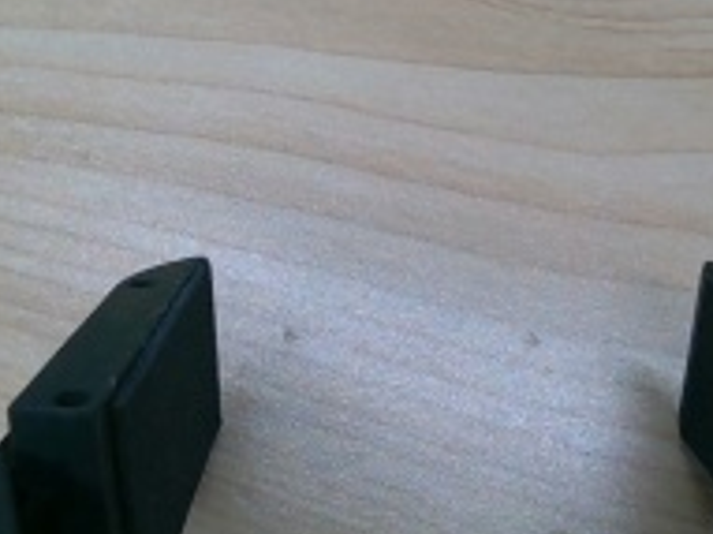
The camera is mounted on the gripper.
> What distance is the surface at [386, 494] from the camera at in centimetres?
10.0 centimeters
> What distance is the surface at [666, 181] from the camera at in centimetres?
12.4 centimeters
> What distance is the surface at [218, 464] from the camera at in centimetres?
10.3 centimeters
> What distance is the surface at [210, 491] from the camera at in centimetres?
10.1 centimeters
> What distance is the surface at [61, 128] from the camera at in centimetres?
13.2 centimeters
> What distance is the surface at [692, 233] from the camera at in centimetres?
11.9 centimeters
